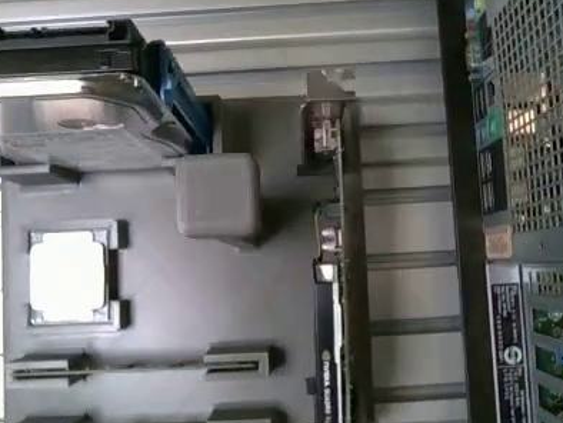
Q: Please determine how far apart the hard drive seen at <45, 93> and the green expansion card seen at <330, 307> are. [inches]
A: 5.8 in
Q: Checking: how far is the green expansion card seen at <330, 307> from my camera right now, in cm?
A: 25.6 cm
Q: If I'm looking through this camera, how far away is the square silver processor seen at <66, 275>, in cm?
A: 32.1 cm
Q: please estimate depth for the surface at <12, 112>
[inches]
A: 8.4 in
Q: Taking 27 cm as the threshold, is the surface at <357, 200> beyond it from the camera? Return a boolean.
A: True
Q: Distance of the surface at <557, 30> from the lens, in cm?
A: 22.5 cm
